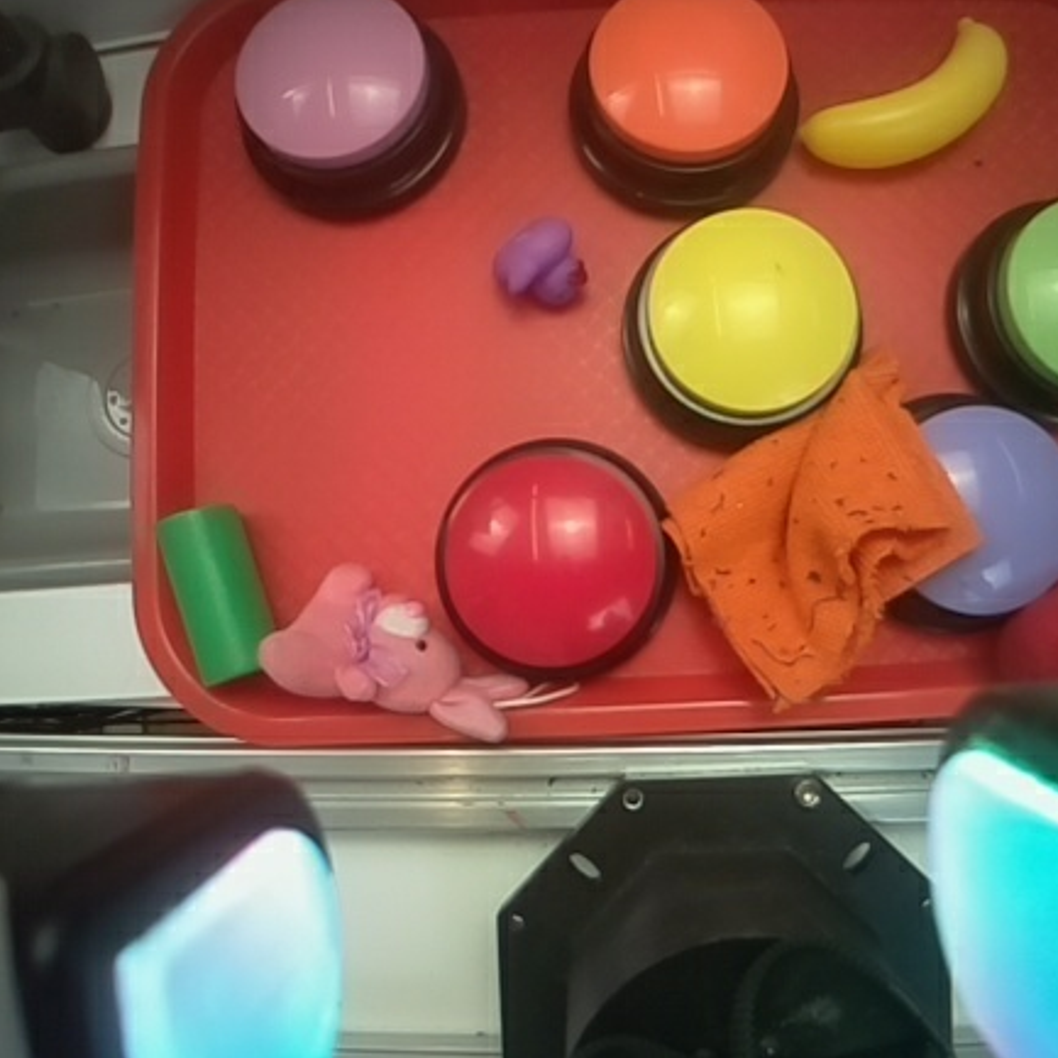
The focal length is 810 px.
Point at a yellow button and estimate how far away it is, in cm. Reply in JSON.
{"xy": [751, 313], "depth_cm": 27.0}
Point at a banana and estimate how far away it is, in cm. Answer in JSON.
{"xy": [905, 111], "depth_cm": 28.9}
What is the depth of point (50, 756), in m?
0.291
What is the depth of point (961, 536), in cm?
25.2
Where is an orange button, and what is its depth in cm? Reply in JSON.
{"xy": [687, 74], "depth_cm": 27.7}
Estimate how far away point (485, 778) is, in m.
0.287
